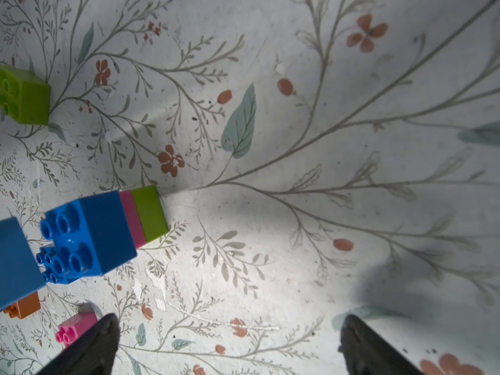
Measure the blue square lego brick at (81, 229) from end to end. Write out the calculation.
Actual size ≈ 3.2 cm
Opposite edges: (73, 201), (95, 275)
Size in pixels = sqrt((95 - 73)^2 + (275 - 201)^2) = 77 px
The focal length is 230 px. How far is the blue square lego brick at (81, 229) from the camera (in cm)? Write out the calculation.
Depth = focal length * actual size / size in pixels = 230 * 3.2 / 77 = 9.6 cm
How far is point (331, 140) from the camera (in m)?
0.098
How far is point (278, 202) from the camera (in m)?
0.114
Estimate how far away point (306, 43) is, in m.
0.095
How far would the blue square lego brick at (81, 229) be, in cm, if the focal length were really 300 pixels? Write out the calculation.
Depth = focal length * actual size / size in pixels = 300 * 3.2 / 77 = 12.5 cm
